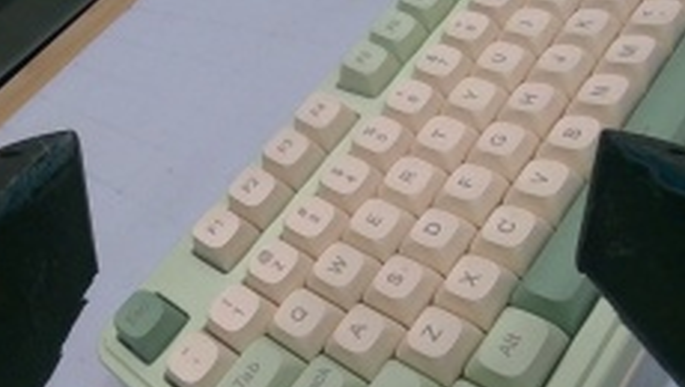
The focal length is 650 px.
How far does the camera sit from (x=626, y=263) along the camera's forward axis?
96mm

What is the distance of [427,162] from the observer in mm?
214

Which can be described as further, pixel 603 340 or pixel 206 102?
pixel 206 102

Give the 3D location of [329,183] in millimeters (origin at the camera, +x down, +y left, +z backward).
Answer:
(-3, 5, -212)

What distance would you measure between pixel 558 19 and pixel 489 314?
11.8 centimetres

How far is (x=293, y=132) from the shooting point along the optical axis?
231mm

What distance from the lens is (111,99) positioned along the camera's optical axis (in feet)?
1.235

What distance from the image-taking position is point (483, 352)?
16.3 centimetres

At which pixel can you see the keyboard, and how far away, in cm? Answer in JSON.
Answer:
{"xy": [448, 224], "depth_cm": 19.1}

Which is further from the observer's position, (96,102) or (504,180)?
(96,102)

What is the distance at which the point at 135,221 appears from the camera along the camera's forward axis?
0.294m

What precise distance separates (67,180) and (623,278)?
0.083 meters

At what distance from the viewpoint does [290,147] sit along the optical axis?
227 mm

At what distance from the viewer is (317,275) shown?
194mm

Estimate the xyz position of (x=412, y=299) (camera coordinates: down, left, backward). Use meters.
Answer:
(0.029, -0.019, -0.181)

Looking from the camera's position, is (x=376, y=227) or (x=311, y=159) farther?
(x=311, y=159)

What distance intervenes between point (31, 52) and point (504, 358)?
1721mm

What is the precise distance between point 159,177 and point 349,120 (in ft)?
0.394
